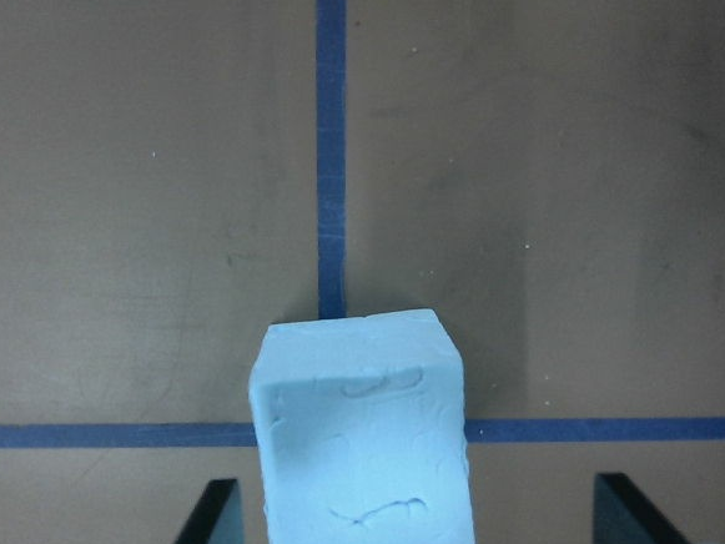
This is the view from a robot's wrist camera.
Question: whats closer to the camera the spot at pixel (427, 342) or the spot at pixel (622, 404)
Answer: The spot at pixel (427, 342).

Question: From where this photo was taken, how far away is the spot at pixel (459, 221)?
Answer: 21.0 centimetres.

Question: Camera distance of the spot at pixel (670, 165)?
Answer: 20.8 centimetres.

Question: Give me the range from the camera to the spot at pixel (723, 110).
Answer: 20.4 centimetres.

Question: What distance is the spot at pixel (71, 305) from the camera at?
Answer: 21.2 centimetres.

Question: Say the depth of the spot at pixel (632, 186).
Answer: 20.9 centimetres.

